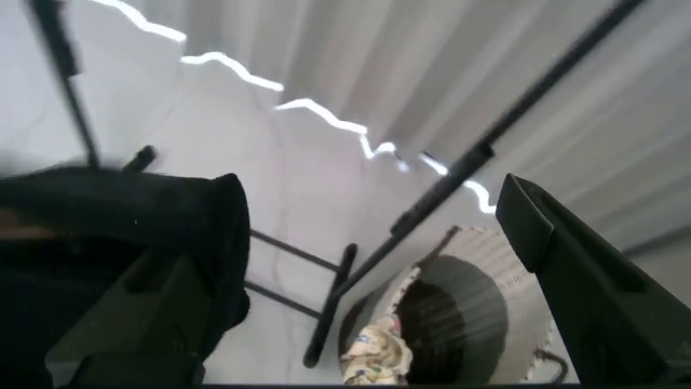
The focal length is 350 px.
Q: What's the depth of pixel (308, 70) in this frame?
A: Its depth is about 1325 mm.
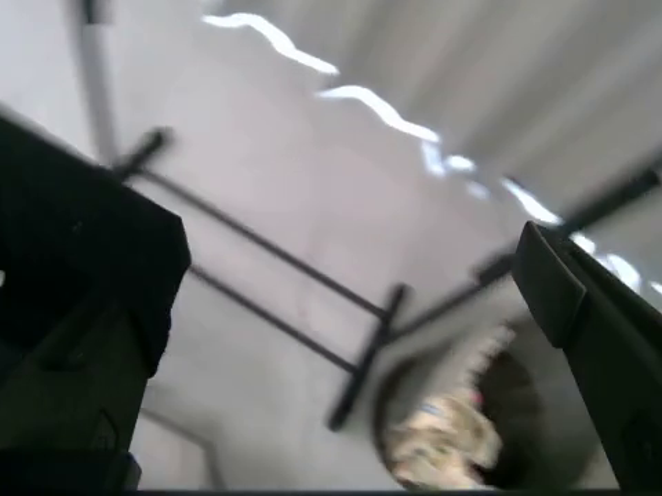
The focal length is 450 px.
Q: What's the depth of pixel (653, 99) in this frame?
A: Its depth is about 1053 mm.
